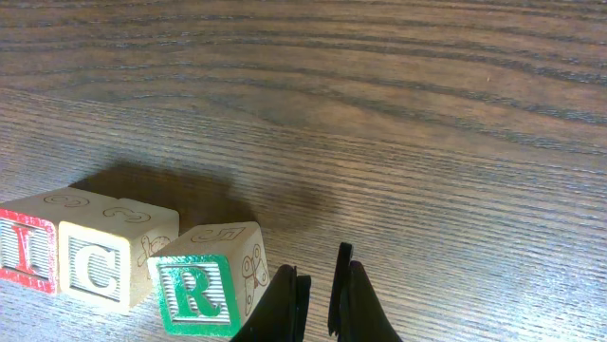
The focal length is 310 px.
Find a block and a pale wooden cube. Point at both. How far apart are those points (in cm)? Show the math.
Block: at (210, 274), depth ≈ 9.9 cm
Pale wooden cube: at (32, 214), depth ≈ 11.1 cm
Offset across the image ≈ 7.1 cm
Depth offset = 11.1 - 9.9 = 1.2 cm
Straight-line distance = sqrt(offset across the image^2 + depth offset^2) = sqrt(7.1^2 + 1.2^2) = 7.2 cm
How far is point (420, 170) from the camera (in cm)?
10.8
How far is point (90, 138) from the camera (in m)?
0.133
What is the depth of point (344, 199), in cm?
11.6
